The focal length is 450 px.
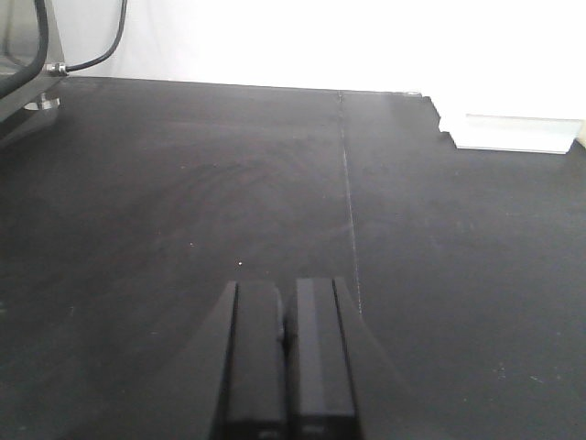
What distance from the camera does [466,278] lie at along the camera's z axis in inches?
14.24

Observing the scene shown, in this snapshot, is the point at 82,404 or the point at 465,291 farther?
the point at 465,291

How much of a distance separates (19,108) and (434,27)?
1.943ft

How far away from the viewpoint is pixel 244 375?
0.263 ft

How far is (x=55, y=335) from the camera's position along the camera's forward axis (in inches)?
11.83

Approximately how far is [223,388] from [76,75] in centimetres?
79.2

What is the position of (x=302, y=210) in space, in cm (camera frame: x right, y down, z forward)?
(1.9, 1.0, 43.7)

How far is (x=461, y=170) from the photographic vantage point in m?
0.52

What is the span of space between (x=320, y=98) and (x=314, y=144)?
6.41 inches

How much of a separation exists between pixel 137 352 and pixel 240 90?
51.1 centimetres

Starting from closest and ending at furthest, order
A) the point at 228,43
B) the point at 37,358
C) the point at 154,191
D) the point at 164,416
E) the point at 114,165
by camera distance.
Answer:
the point at 164,416
the point at 37,358
the point at 154,191
the point at 114,165
the point at 228,43

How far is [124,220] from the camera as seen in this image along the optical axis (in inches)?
16.20

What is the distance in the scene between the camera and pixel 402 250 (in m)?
0.39

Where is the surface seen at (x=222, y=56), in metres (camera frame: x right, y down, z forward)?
(-0.098, -0.233, 0.738)

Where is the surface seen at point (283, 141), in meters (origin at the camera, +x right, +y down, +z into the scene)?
(0.000, -0.073, 0.569)

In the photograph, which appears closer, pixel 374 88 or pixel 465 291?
pixel 465 291

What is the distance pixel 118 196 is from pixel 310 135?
10.09 inches

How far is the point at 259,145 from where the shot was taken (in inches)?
21.88

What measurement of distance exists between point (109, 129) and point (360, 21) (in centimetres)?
40.1

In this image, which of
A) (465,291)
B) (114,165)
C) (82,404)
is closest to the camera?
(82,404)

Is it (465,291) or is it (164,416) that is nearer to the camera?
(164,416)

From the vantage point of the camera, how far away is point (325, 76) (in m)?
0.74

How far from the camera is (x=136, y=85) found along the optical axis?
28.50 inches
